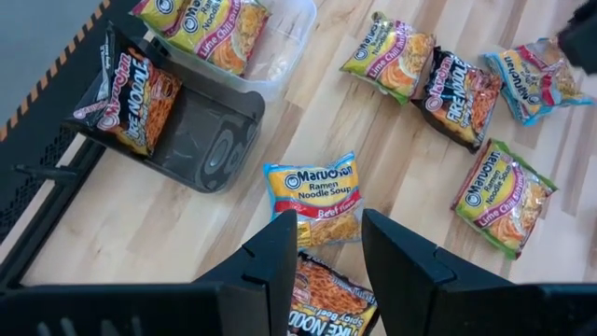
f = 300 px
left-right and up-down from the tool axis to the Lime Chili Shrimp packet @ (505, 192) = right: 27 cm, then down: 11 cm
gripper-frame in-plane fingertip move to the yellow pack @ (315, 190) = right: 1 cm, then down: 10 cm
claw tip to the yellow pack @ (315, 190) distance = 28 cm
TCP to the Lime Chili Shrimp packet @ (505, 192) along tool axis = 28 cm
